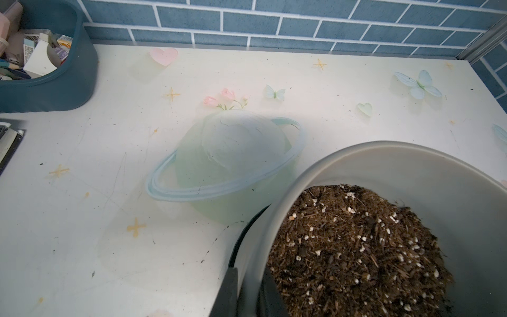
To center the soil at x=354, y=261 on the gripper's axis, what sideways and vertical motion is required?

right: 9.0 cm, then down: 4.4 cm

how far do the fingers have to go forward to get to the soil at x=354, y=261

roughly 3.8 cm

